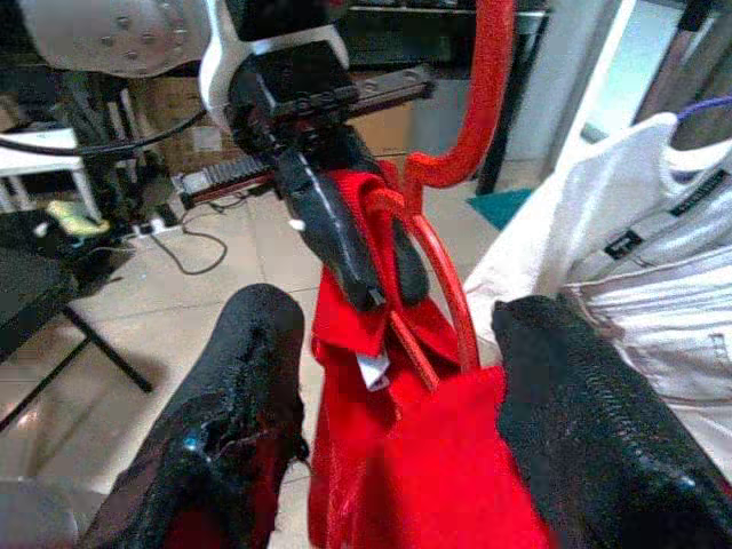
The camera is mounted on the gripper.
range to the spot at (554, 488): 70 millimetres.
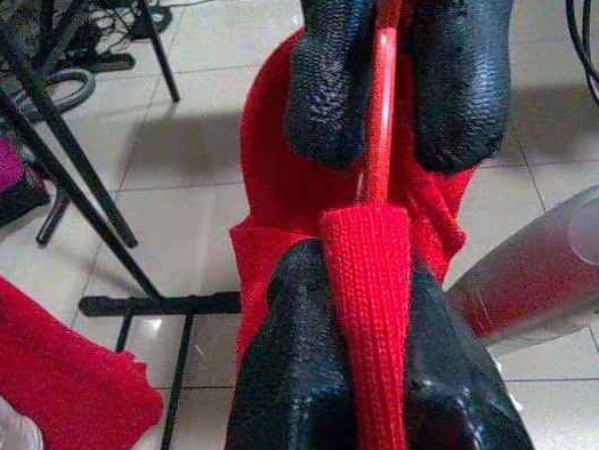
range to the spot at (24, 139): 667 millimetres.
